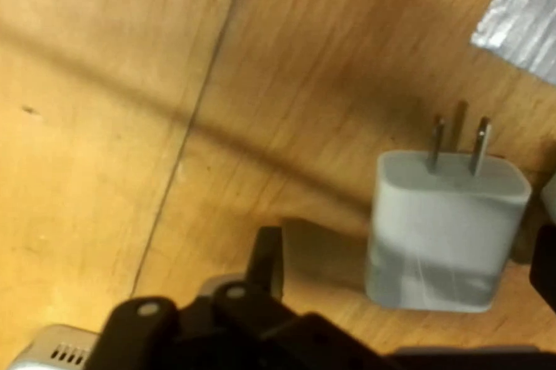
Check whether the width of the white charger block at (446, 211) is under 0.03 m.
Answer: no
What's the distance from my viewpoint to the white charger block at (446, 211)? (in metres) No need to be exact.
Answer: ~0.13 m
